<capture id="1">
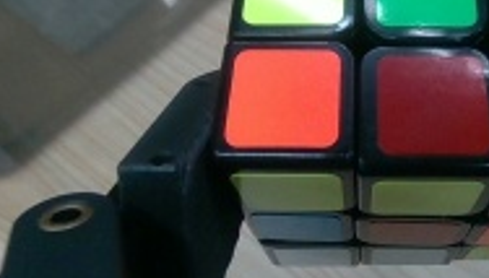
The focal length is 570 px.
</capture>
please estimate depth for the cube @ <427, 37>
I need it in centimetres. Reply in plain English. I'd estimate 7.6 centimetres.
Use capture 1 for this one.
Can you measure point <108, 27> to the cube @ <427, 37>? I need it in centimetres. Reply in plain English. roughly 26.3 centimetres
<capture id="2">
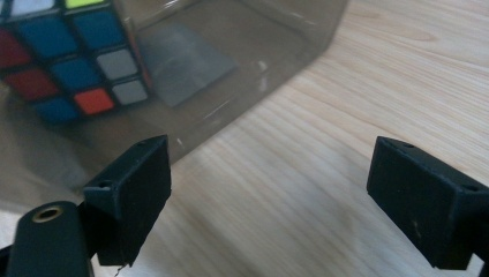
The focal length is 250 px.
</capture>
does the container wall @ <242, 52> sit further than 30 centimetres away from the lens No.
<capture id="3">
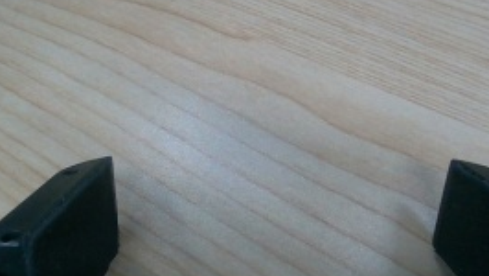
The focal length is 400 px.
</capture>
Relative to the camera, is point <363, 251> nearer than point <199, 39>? Yes.
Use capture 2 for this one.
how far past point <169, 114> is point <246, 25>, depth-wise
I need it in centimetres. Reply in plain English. 4.9 centimetres, approximately.
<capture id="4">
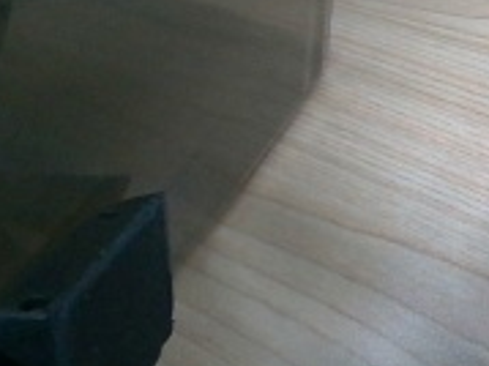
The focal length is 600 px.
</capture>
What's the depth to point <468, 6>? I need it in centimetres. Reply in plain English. Close to 18.6 centimetres.
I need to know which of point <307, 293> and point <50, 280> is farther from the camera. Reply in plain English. It's point <307, 293>.
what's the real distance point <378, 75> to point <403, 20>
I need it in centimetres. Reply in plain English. That's roughly 2.7 centimetres.
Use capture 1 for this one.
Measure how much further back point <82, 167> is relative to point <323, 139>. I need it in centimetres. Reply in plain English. Roughly 20.3 centimetres.
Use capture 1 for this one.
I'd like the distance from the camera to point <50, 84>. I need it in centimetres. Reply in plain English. The depth is 30.1 centimetres.
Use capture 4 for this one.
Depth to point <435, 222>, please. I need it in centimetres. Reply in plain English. 13.8 centimetres from the camera.
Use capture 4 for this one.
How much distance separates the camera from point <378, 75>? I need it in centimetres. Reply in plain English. The depth is 17.2 centimetres.
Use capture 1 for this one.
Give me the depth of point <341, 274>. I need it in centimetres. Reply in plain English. About 23.9 centimetres from the camera.
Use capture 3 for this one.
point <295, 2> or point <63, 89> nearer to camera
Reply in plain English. Point <63, 89> is closest.
